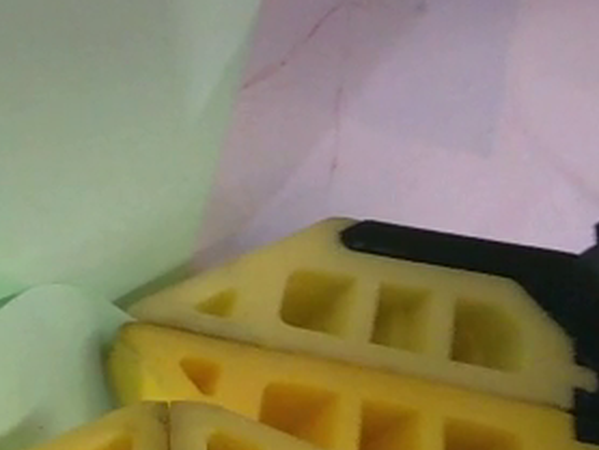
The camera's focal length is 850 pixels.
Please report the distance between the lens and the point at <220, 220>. 15.1 cm
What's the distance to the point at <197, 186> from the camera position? 14.1 cm
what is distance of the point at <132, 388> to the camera 12.2 cm
